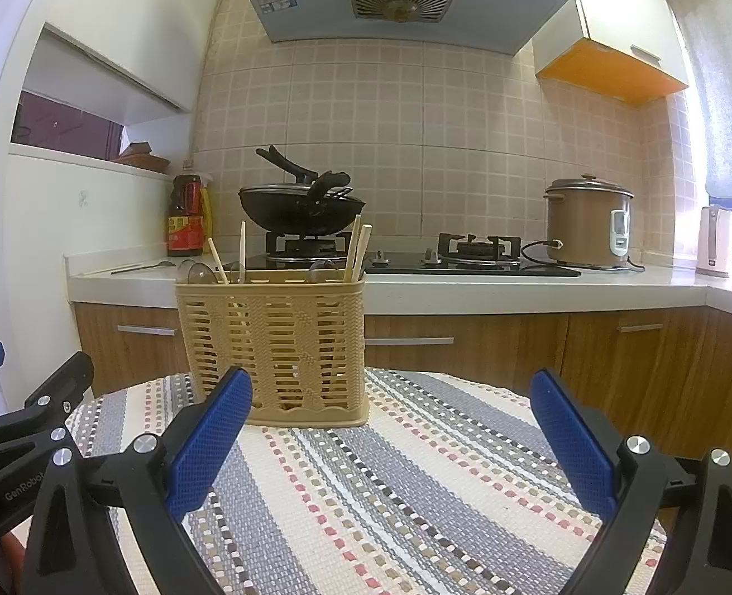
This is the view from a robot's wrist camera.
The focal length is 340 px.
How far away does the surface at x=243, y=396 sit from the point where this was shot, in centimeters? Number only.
10.5
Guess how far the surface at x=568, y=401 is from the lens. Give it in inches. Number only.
3.2
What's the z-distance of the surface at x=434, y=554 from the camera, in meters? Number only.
0.172
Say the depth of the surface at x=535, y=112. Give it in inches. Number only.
39.0
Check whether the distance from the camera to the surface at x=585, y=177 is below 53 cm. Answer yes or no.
No.
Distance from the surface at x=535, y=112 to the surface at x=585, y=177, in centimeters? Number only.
36.1
